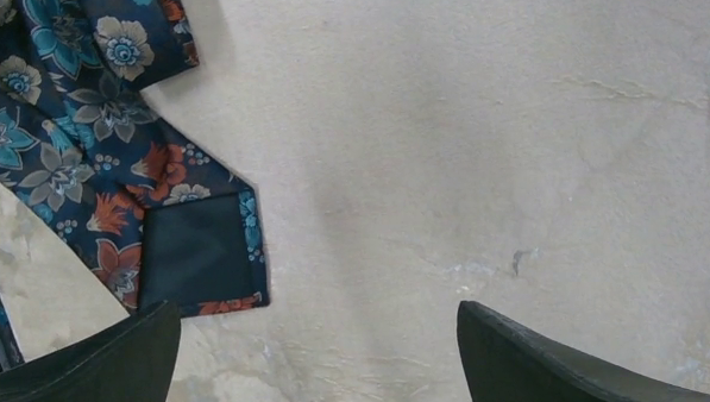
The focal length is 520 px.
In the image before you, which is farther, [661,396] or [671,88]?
[671,88]

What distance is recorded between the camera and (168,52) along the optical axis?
20.3cm

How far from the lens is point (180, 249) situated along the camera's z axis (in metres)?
0.235

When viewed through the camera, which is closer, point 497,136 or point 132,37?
point 132,37

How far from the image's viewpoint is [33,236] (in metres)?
0.252

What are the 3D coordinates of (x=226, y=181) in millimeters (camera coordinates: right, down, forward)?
(-60, -9, 235)

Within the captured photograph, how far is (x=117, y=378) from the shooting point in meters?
0.099

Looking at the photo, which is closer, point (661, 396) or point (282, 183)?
point (661, 396)

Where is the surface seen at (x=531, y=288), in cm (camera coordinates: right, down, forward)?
(7.8, 3.9, 23.8)

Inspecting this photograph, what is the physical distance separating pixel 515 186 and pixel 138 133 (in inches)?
6.64

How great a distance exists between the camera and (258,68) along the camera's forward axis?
0.231 metres

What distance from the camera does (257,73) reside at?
0.231 metres

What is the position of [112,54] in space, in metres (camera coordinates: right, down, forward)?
(-0.096, -0.058, 0.196)

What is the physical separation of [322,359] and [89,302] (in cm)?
12.2

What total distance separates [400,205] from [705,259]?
0.133 m

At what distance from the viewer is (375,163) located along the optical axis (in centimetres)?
23.4

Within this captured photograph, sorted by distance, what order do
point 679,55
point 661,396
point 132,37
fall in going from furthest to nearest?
1. point 679,55
2. point 132,37
3. point 661,396

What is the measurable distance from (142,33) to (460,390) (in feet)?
0.691

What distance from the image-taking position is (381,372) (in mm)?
250

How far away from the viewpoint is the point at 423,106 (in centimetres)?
22.8

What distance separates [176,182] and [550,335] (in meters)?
0.184

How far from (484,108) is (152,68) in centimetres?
14.2

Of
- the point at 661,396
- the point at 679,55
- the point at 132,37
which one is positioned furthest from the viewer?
the point at 679,55
